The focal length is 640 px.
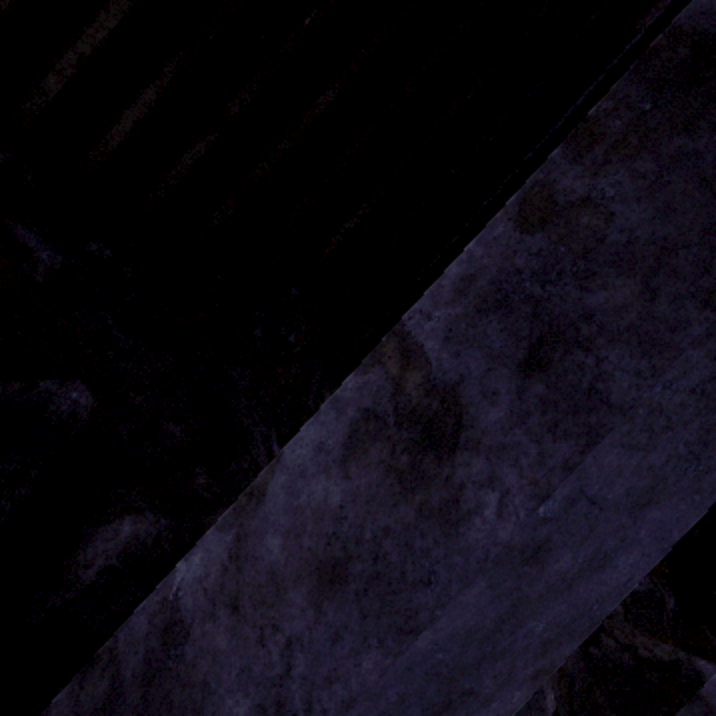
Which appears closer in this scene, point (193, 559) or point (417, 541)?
point (417, 541)

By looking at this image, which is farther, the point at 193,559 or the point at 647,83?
the point at 193,559

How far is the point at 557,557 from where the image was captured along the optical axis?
49.3 inches

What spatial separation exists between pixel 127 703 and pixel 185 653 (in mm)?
193

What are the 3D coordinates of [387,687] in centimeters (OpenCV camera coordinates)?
(6, 59, 124)

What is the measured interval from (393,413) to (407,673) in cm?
50

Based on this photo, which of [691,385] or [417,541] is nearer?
[691,385]

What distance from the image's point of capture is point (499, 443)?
1.23m

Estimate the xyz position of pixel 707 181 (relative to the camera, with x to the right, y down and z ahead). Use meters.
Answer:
(0.68, -0.34, 1.12)

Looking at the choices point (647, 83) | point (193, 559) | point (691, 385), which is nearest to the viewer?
point (691, 385)

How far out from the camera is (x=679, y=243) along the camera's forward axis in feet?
3.67

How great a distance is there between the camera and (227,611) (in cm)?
155

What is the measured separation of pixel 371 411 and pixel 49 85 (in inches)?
167

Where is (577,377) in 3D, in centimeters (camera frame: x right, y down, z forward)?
(41, 4, 116)

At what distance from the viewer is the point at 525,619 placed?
1.34 meters

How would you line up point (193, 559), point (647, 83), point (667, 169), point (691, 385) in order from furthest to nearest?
point (193, 559)
point (647, 83)
point (667, 169)
point (691, 385)

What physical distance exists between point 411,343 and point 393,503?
37cm

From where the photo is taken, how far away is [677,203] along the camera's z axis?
1152mm

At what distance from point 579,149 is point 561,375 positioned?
22.3 inches

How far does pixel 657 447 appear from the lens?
3.87ft

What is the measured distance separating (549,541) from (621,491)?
0.17m

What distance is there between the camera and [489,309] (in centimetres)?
138

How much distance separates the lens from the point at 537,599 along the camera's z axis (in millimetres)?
1317
